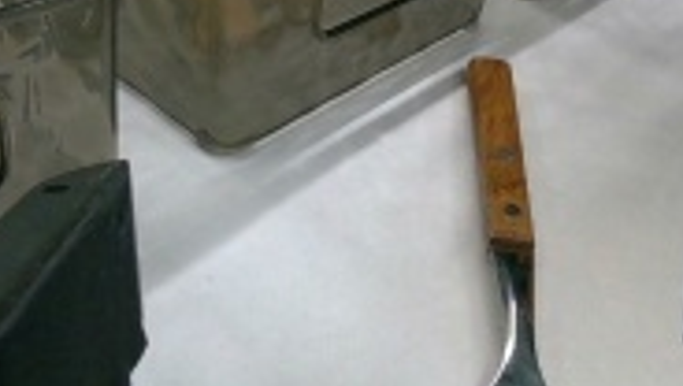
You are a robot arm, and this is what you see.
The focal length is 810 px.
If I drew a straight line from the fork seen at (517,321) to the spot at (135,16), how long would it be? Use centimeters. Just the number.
14.3

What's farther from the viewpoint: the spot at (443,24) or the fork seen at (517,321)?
spot at (443,24)

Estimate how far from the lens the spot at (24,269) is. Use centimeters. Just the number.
7.3

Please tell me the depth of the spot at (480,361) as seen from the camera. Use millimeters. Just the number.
207

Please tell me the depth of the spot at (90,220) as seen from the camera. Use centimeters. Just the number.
8.5

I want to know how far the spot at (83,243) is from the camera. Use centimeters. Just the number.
8.3

